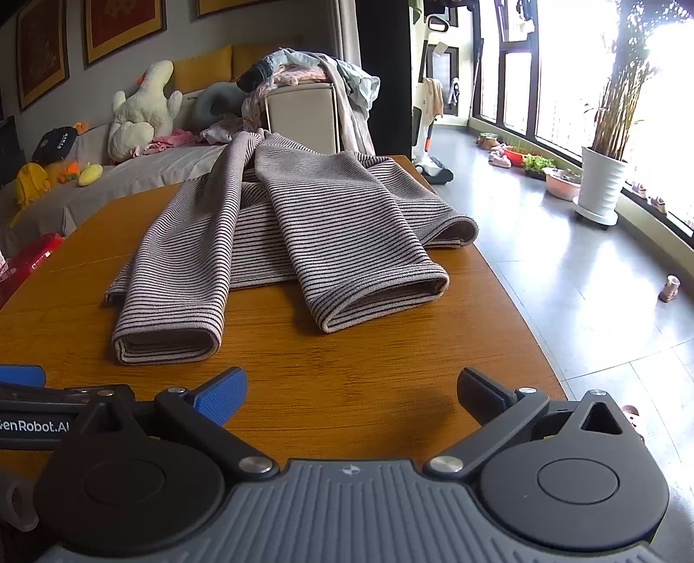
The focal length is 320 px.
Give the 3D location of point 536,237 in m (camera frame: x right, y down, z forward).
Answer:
(0.891, -0.272, 1.355)

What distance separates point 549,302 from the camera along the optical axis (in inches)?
38.99

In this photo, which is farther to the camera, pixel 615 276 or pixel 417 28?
pixel 417 28

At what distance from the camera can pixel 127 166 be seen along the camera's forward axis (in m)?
1.164

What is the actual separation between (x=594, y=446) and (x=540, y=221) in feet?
5.833

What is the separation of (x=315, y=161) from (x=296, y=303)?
0.761 feet

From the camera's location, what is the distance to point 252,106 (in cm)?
100.8

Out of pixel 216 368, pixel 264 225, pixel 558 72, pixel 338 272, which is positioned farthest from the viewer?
pixel 558 72

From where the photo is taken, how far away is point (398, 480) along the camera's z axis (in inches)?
2.09

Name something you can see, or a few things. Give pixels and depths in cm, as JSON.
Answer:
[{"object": "cream plush toy", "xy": [141, 111], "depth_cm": 126.2}, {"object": "grey-covered sofa", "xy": [143, 173], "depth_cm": 107.3}, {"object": "tall plant", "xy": [600, 186], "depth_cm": 130.1}]

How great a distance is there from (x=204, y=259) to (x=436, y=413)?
18.5cm

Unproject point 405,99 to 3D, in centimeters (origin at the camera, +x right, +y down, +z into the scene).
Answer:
(27.5, -97.7, 139.4)

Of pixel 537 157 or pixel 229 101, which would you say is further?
pixel 537 157

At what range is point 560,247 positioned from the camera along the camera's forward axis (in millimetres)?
1277

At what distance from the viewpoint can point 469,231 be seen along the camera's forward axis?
0.261 meters

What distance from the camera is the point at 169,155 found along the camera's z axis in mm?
1143

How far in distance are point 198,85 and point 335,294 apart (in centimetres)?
190.5

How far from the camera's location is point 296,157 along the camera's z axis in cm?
38.0
